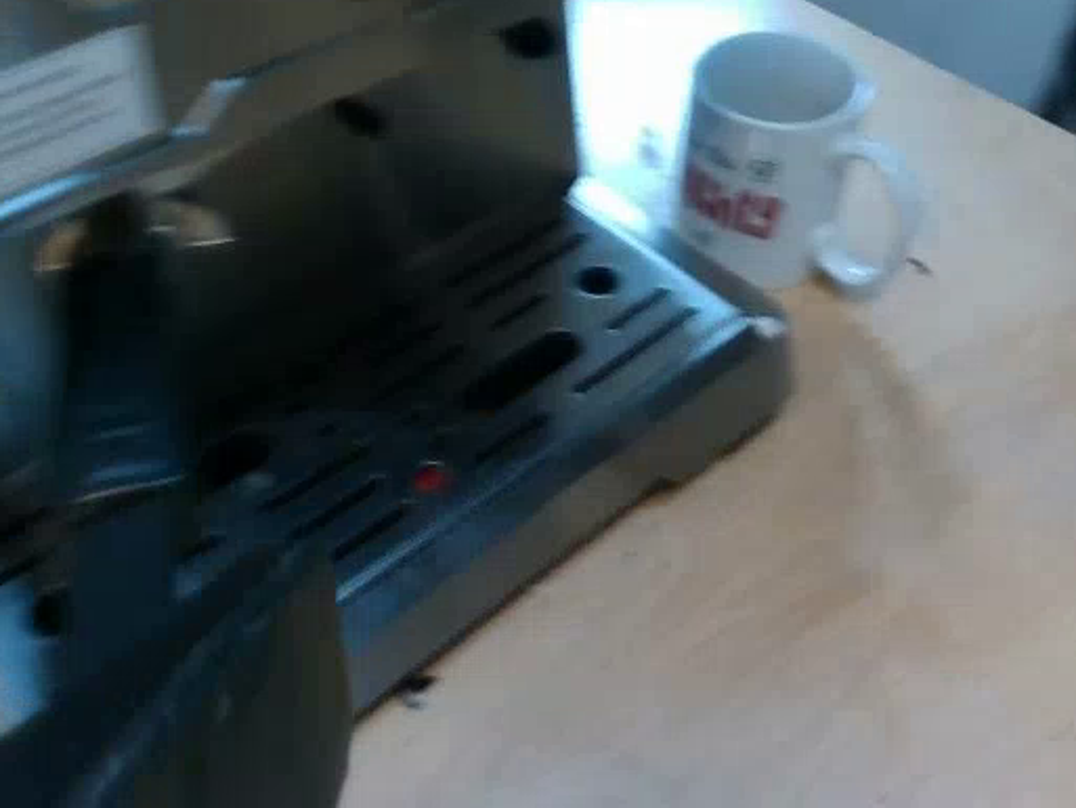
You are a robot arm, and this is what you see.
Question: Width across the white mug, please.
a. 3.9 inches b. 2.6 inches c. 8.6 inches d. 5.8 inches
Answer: a. 3.9 inches

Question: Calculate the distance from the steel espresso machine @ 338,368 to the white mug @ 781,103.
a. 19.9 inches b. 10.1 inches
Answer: b. 10.1 inches

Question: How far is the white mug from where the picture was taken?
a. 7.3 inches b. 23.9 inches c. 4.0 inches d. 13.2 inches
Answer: b. 23.9 inches

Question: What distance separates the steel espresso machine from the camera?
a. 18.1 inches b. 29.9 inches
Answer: a. 18.1 inches

